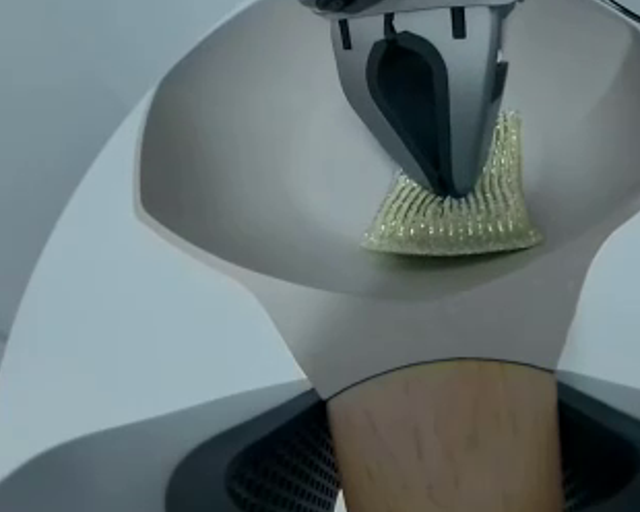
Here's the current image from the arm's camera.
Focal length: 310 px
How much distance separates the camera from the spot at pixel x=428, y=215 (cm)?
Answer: 17.1 cm
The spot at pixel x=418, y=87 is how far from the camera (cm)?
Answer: 15.8 cm
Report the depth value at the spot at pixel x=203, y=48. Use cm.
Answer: 20.1 cm
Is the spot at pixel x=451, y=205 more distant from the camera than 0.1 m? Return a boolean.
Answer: True
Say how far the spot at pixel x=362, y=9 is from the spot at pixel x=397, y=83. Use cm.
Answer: 4.6 cm
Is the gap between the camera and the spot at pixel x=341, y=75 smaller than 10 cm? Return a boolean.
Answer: False
